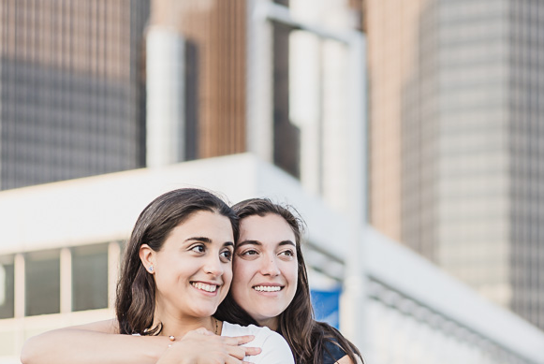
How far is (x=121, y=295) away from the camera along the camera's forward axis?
3.38 metres

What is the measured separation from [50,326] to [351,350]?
70.3 ft

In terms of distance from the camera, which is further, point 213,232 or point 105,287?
point 105,287

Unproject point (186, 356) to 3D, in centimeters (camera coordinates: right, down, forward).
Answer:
(-21, 43, 296)

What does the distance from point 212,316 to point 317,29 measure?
12128 mm

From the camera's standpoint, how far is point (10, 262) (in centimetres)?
2479

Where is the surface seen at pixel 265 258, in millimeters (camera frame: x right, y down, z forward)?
(-19, 221, 3463)

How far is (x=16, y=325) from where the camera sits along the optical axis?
2448 centimetres

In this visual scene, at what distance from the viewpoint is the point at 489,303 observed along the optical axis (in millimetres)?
46398

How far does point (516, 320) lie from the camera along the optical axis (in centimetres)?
5276

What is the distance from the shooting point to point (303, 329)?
3555mm

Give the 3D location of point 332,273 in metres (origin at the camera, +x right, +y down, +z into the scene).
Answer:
(1.29, 1.95, 25.45)

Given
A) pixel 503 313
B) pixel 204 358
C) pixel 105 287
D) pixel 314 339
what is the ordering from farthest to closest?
1. pixel 503 313
2. pixel 105 287
3. pixel 314 339
4. pixel 204 358

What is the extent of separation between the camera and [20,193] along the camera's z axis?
24.5 m

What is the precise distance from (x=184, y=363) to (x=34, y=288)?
2211cm

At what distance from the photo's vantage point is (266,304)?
3465mm

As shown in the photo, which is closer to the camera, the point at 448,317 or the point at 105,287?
the point at 105,287

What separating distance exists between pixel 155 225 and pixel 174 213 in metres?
0.07

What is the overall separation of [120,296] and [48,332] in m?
0.23

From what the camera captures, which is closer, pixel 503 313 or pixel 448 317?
pixel 448 317

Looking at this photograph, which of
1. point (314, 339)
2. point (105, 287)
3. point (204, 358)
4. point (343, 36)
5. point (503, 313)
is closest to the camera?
point (204, 358)

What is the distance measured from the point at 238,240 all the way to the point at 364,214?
12182mm

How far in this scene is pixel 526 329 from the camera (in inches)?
2173
